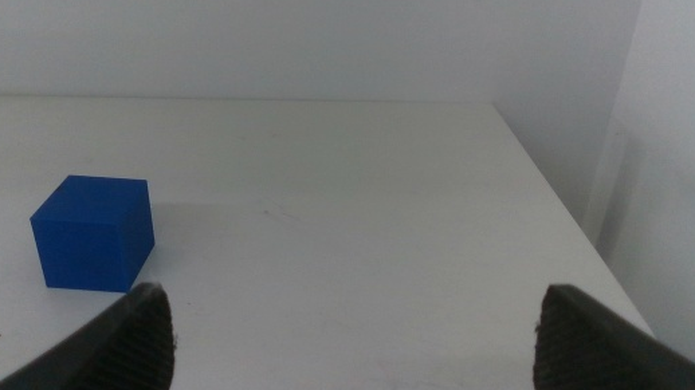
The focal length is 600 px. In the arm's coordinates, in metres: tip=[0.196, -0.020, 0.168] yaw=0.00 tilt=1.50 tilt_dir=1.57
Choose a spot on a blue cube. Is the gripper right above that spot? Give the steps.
Blue cube: at (93, 231)
Going straight down, the gripper lands: below the picture
Offset right in the picture ≈ -0.137 m
Offset up in the picture ≈ 0.207 m
Picture right, in the arm's axes = (cos(yaw), sin(yaw)) = (cos(0.00), sin(0.00)) = (1.000, 0.000)
Picture up, in the arm's axes = (-sin(yaw), cos(yaw)) = (0.000, 1.000)
Move = offset right · picture right + offset up · picture up = -0.137 · (1.000, 0.000) + 0.207 · (0.000, 1.000) = (-0.137, 0.207) m
Goal = tip + move = (0.196, -0.020) + (-0.137, 0.207) = (0.059, 0.187) m
Length of the move = √((-0.137)² + 0.207²) = 0.248 m
Lined up (within 0.02 m)? 0.248 ≥ 0.02, so no
